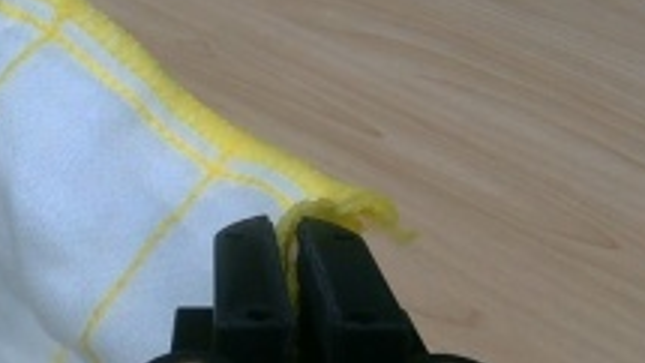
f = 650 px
**Question:** Estimate the true distance between the cloth seen at <79, 172> and the spot at <418, 250>. A rough figure will do. Answer in a sentence.
**Answer:** As the crow flies, the cloth seen at <79, 172> to the spot at <418, 250> is 16 cm.

**Question:** What depth would a depth sensor at the camera report for the spot at <553, 40>? A rough figure will do. Answer in a sentence.
**Answer:** The z-distance from the camera to the spot at <553, 40> is 35 cm.

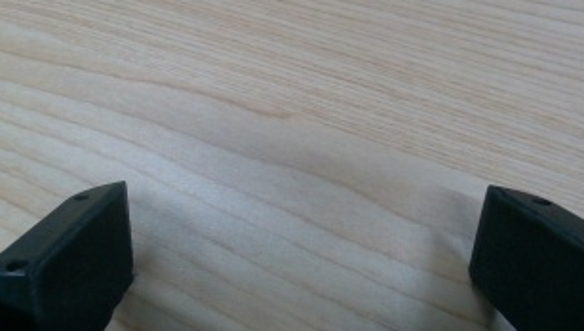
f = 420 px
**Question:** Estimate the true distance between the spot at <350, 187> and the spot at <525, 94>. A rough figure will do. Answer in a sentence.
**Answer:** As the crow flies, the spot at <350, 187> to the spot at <525, 94> is 7 cm.

**Question:** What depth would a depth sensor at the camera report for the spot at <366, 46>? A rough figure will do. Answer in a sentence.
**Answer:** The z-distance from the camera to the spot at <366, 46> is 14 cm.

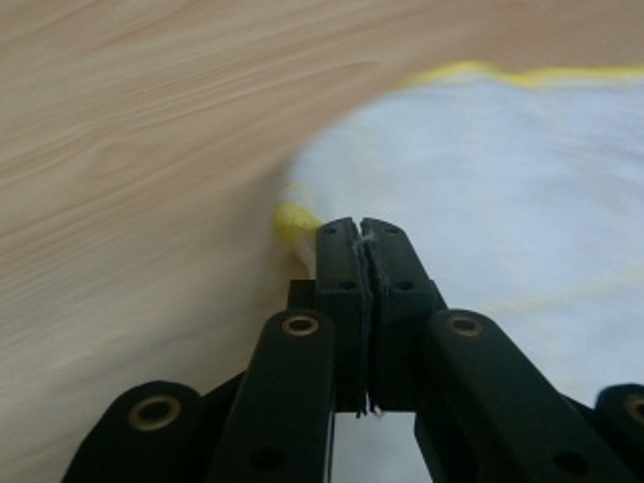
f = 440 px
**Question:** Estimate the true distance between the spot at <389, 294> and the cloth seen at <542, 182>. A rough figure will do. Answer in a sentence.
**Answer:** As the crow flies, the spot at <389, 294> to the cloth seen at <542, 182> is 11 cm.

**Question:** What depth would a depth sensor at the camera report for the cloth seen at <542, 182>? A rough figure will do. Answer in a sentence.
**Answer:** The z-distance from the camera to the cloth seen at <542, 182> is 16 cm.

